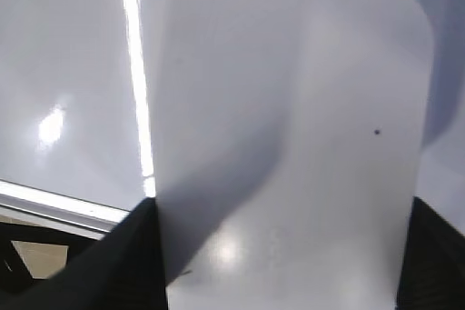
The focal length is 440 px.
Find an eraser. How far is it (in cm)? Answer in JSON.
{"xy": [290, 155], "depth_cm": 10.5}
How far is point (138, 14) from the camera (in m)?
0.199
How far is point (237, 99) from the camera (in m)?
0.102
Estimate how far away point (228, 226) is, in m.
0.112
